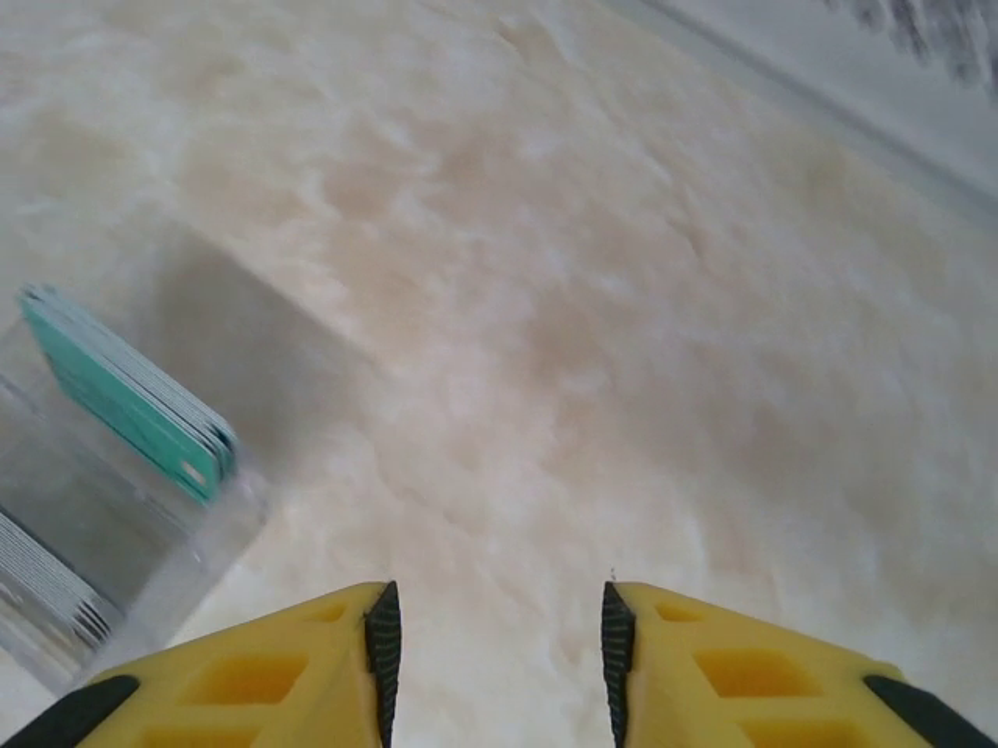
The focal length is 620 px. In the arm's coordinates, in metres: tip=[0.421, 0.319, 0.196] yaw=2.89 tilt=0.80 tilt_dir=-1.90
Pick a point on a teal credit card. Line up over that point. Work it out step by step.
Teal credit card: at (102, 373)
Spot straight below the gripper: (464, 607)
Offset right in the image ≈ -0.125 m
Offset up in the image ≈ 0.074 m
Image right, in the arm's axes = (cos(yaw), sin(yaw)) = (cos(2.89), sin(2.89)) = (-0.969, 0.249)
Image up, in the arm's axes = (-sin(yaw), cos(yaw)) = (-0.249, -0.969)
Move = offset right × image right + offset up × image up = -0.125 × (-0.969, 0.249) + 0.074 × (-0.249, -0.969) = (0.103, -0.103) m
New position = tip + move = (0.421, 0.319) + (0.103, -0.103) = (0.524, 0.216) m
Distance to move = √(0.103² + (-0.103)²) = 0.146 m
Lined up before the move (within 0.02 m)? 0.146 ≥ 0.02, so no
